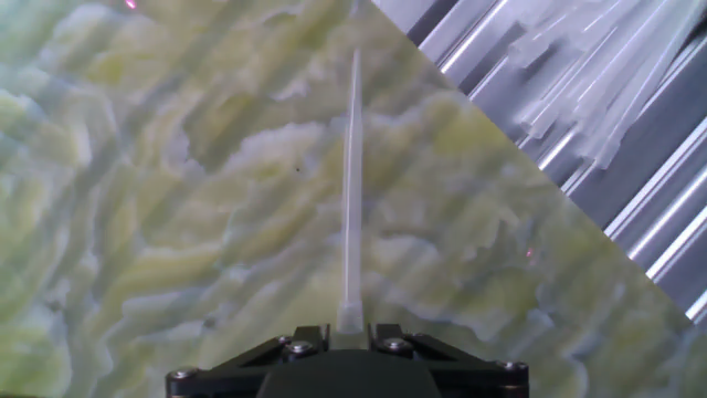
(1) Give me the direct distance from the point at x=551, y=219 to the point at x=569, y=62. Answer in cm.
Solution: 8.8 cm
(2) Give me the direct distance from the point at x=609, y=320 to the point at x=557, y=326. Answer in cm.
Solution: 3.2 cm
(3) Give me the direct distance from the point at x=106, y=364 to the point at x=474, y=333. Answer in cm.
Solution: 20.7 cm
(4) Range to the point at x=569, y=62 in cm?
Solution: 27.8 cm
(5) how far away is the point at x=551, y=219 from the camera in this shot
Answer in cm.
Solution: 28.9 cm
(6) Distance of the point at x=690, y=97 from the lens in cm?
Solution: 29.0 cm
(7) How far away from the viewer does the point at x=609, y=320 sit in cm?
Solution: 30.1 cm
